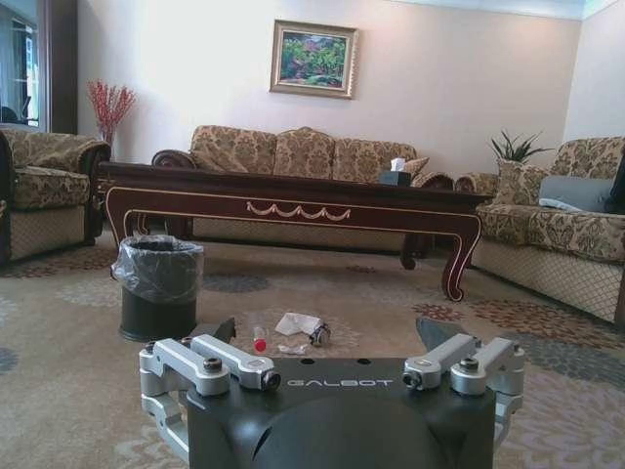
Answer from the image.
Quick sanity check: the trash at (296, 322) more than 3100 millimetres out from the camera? Nope.
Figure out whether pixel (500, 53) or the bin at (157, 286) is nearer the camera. The bin at (157, 286).
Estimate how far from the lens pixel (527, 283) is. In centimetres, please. ~197.2 centimetres.
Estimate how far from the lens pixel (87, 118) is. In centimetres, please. ~354.5 centimetres.
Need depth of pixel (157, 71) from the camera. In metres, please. ~3.522 metres.
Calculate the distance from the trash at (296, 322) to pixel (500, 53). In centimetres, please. ~367.9 centimetres.
